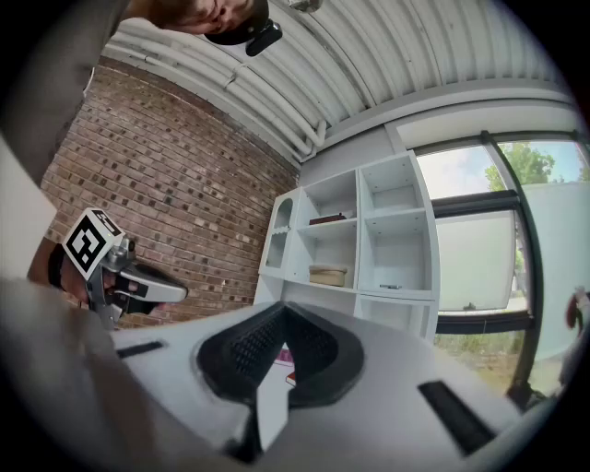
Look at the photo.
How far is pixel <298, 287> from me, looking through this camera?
About 110 centimetres.

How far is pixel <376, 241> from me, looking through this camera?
About 72 centimetres.

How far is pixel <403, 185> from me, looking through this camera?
About 68 centimetres.

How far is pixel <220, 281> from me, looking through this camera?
About 90 centimetres.

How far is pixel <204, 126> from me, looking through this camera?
About 84 centimetres.

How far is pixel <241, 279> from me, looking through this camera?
About 102 centimetres.

